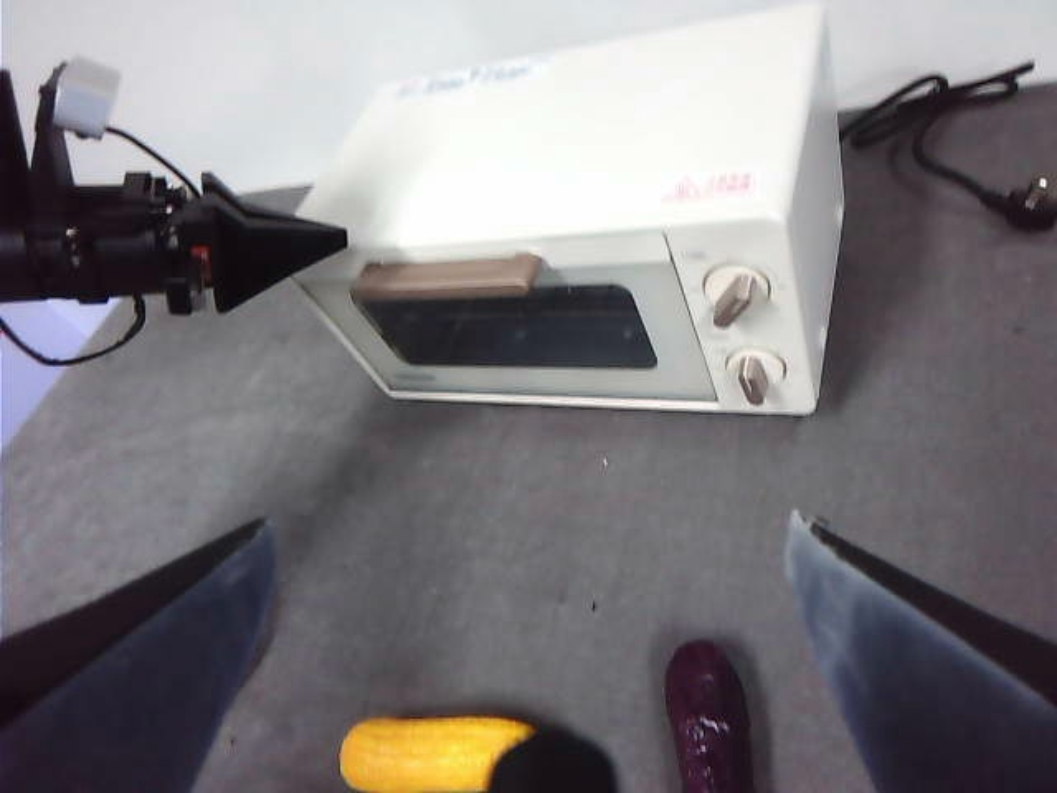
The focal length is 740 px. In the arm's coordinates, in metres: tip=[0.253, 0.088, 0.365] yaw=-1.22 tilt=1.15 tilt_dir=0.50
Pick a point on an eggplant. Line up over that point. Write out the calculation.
Eggplant: pixel (709, 721)
Going straight down, the gripper lands: below the picture
Gap right in the picture ~ -0.002 m
Gap up in the picture ~ 0.074 m
Picture right, in the arm's axes = (cos(yaw), sin(yaw)) = (cos(-1.22), sin(-1.22)) = (0.344, -0.939)
Picture up, in the arm's axes = (-sin(yaw), cos(yaw)) = (0.939, 0.344)
Move = gap right * picture right + gap up * picture up = -0.002 * (0.344, -0.939) + 0.074 * (0.939, 0.344) = (0.069, 0.027) m
New position = tip + move = (0.253, 0.088) + (0.069, 0.027) = (0.322, 0.115) m
Length of the move = sqrt(0.069**2 + 0.027**2) = 0.074 m
Already lined up (within 0.02 m)? 0.074 >= 0.02, so no
